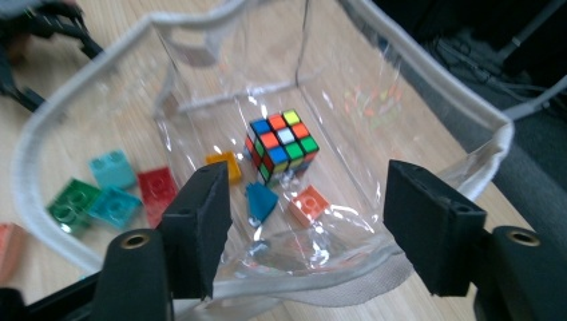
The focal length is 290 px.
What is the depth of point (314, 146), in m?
0.301
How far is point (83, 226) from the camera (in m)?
0.260
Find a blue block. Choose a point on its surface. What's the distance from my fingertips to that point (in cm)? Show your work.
Where the fingertips would meet: at (306, 177), depth ≈ 11.2 cm
Blue block: at (111, 169), depth ≈ 27.4 cm
Forward = object depth − fingertip depth = 27.4 − 11.2 = 16.2 cm
Right of the fingertips ≈ -17.1 cm
Down from the fingertips ≈ 0.2 cm
Total distance = √(forward² + right² + down²) = √(16.2² + (-17.1)² + 0.2²) = 23.6 cm
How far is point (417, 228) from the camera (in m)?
0.082
